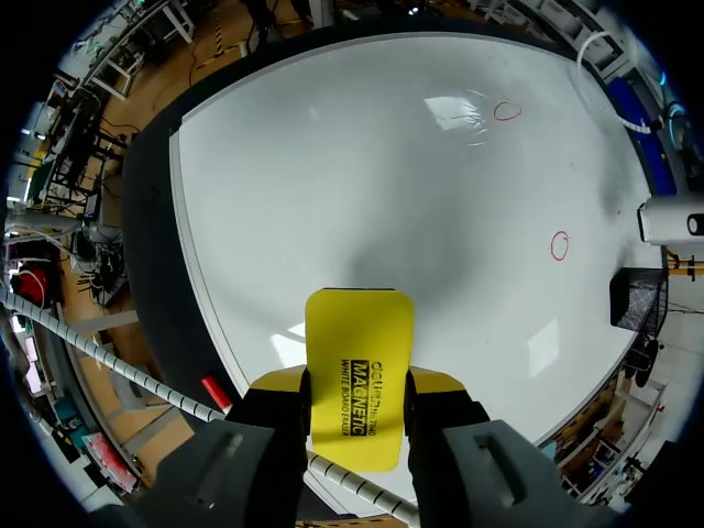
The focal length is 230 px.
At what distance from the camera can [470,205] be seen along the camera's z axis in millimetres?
177

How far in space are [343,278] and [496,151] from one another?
0.19 m

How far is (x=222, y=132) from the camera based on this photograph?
0.596 ft

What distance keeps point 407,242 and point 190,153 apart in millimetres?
248

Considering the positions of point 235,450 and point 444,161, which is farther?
point 444,161

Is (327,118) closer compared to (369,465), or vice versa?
(369,465)

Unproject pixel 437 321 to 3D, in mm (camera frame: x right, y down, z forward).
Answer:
(65, 43, 179)

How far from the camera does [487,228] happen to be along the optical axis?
0.18m

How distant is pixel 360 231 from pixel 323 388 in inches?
4.80

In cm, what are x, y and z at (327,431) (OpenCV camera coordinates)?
(-1.4, 7.7, 8.9)

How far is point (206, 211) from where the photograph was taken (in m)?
0.18

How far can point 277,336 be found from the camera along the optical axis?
0.18 m

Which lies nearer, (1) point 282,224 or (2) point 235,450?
(2) point 235,450

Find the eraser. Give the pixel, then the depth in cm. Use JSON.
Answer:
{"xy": [359, 369], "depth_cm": 9.0}

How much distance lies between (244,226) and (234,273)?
42mm

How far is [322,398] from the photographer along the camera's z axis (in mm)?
90

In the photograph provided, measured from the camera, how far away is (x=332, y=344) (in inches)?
3.61

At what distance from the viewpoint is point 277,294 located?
0.18 meters
